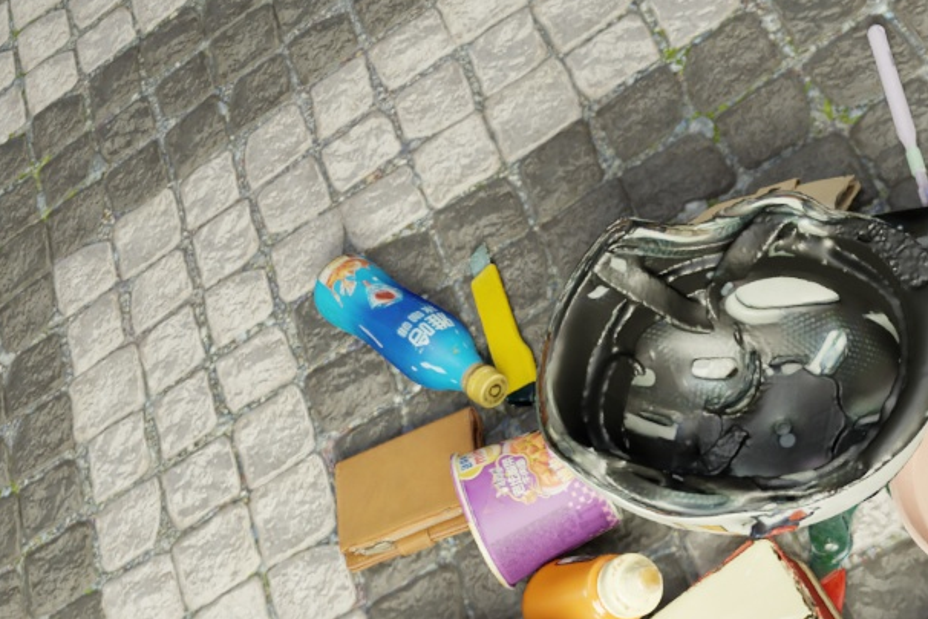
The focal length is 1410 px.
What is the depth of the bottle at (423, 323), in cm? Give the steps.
Opposite edges: (319, 272), (505, 398)
Actual size ≈ 18.7 cm
Size in the image = √((505 - 319)² + (398 - 272)²) = 225 px
Distance from the camera = focal length · actual size / size in the image = 1410 · 18.7 / 225 = 117.2 cm
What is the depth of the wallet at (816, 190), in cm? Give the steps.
Opposite edges: (688, 220), (853, 205)
Actual size ≈ 12.4 cm
Size in the image = √((853 - 688)² + (220 - 205)²) = 166 px
Distance from the camera = focal length · actual size / size in the image = 1410 · 12.4 / 166 = 105.3 cm
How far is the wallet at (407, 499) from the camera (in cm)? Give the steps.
Opposite edges: (335, 505), (480, 443)
Actual size ≈ 12.6 cm
Size in the image = √((480 - 335)² + (505 - 443)²) = 158 px
Distance from the camera = focal length · actual size / size in the image = 1410 · 12.6 / 158 = 112.4 cm
